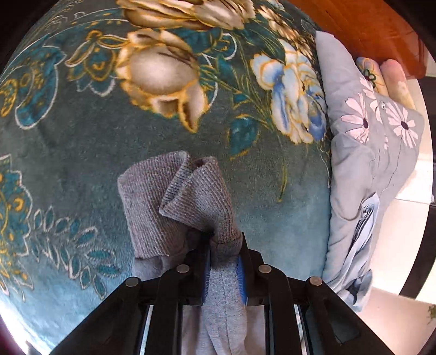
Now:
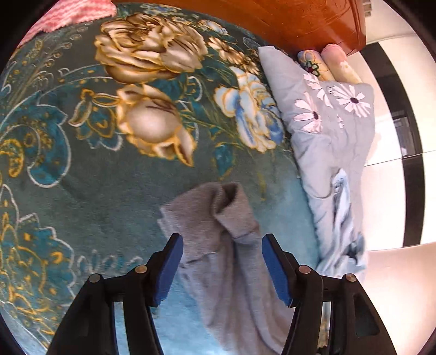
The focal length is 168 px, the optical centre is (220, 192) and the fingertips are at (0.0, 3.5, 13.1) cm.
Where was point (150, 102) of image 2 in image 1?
[164, 49]
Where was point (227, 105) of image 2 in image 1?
[265, 76]
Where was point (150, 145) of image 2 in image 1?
[147, 95]
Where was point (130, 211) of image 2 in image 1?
[97, 170]
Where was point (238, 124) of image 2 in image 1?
[273, 101]
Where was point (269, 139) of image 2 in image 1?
[307, 131]
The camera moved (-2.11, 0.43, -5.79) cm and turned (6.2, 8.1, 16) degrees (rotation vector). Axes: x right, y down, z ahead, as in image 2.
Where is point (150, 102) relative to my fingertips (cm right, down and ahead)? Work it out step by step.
Same point in image 1: (164, 49)
Lens distortion: too large to triangulate
Depth by eye ≈ 17.7 cm
Right of the camera ≈ -8.9 cm
Down from the camera ≈ -11.3 cm
From the fingertips = (right, down, depth) - fingertips = (-8.9, -11.3, 17.7) - (0.0, 3.5, 13.1) = (-8.9, -14.8, 4.6) cm
Between the fingers? no
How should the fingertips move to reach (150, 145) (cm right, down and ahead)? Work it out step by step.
Same point in image 1: (147, 95)
Lens distortion: too large to triangulate
Depth by eye ≈ 17.4 cm
Right of the camera ≈ -8.0 cm
Down from the camera ≈ -5.3 cm
From the fingertips = (right, down, depth) - fingertips = (-8.0, -5.3, 17.4) - (0.0, 3.5, 13.1) = (-8.0, -8.8, 4.3) cm
Between the fingers? no
